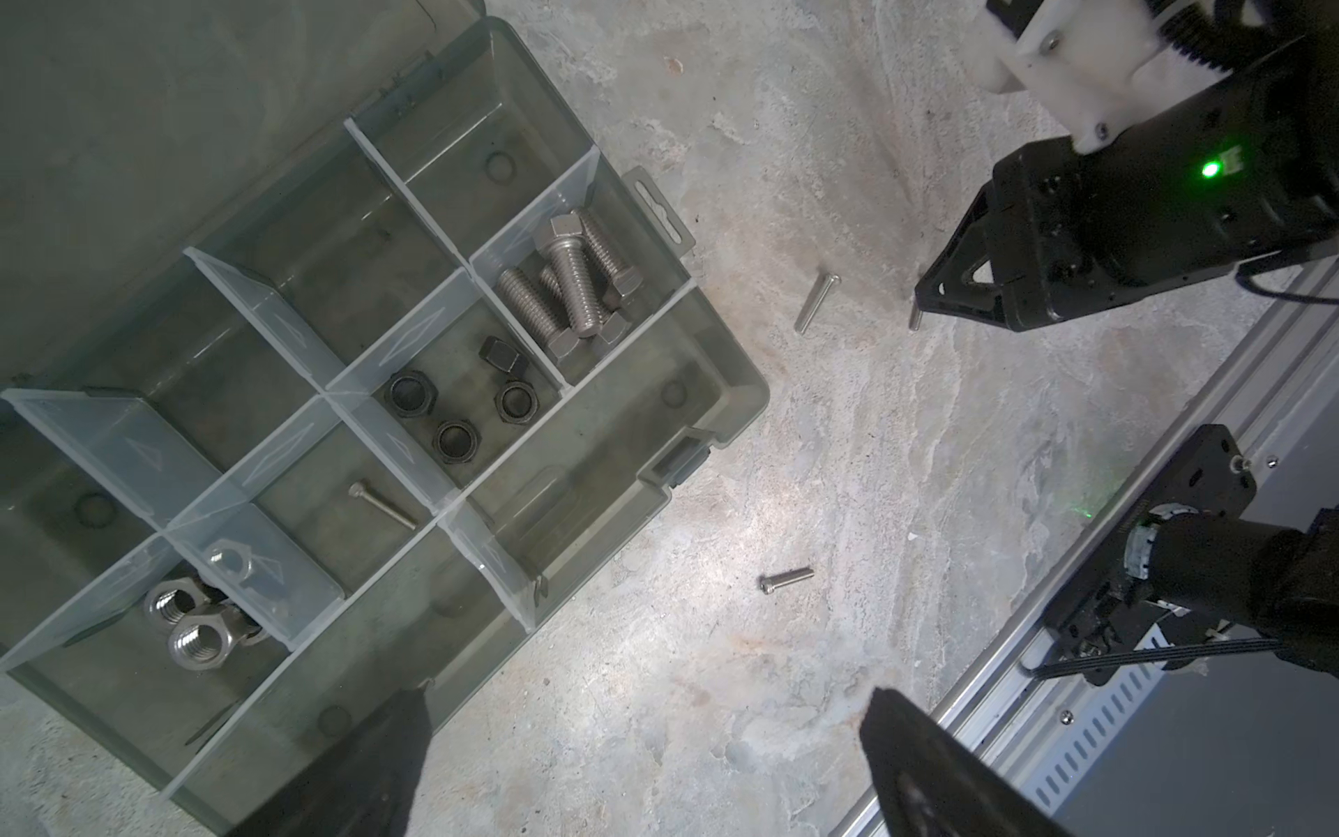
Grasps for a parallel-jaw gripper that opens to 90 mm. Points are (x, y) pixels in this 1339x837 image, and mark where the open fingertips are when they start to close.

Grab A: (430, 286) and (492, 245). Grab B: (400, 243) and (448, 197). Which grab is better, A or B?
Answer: B

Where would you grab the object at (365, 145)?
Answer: [[401, 233], [441, 198]]

